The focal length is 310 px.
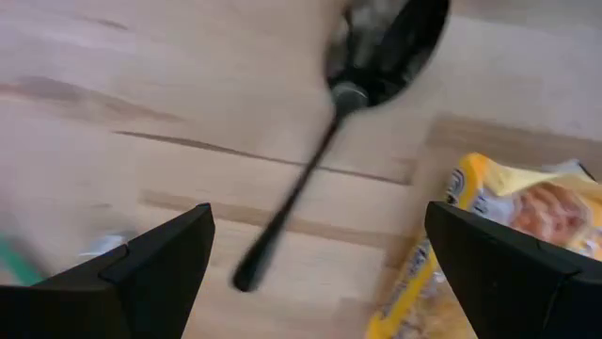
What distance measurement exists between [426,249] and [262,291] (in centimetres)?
11.1

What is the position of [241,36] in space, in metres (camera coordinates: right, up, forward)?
(-0.028, 0.064, 0.149)

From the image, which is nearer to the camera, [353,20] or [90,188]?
[353,20]

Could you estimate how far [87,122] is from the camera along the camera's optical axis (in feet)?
0.559

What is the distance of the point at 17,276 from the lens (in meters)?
0.213

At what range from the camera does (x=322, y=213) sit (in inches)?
7.19

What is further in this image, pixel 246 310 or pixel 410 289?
pixel 246 310

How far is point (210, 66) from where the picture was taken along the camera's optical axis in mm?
155

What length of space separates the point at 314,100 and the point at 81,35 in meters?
0.122

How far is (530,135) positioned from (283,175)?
0.132 metres

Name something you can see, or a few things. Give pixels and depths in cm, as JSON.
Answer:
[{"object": "black spoon", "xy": [324, 141], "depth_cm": 16.6}]

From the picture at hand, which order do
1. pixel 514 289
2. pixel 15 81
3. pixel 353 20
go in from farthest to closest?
pixel 15 81, pixel 353 20, pixel 514 289

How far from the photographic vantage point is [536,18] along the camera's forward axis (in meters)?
0.138

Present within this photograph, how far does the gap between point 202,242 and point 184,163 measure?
0.303ft

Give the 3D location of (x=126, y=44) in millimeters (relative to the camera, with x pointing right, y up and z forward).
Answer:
(-87, 62, 154)

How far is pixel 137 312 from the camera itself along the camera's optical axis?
0.064 metres

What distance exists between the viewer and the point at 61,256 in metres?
0.208

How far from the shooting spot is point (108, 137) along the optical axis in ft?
0.568
